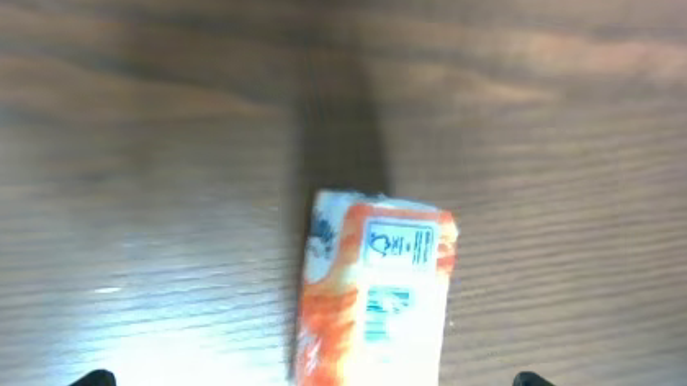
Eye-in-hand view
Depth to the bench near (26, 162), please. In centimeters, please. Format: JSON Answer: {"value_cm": 15.2}
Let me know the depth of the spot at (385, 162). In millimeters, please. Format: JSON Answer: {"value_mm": 183}
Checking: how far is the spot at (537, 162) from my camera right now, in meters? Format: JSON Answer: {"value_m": 0.199}
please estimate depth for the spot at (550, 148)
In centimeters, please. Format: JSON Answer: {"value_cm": 20.0}
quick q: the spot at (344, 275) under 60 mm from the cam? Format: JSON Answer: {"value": false}
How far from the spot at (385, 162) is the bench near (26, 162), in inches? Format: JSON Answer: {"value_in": 4.4}
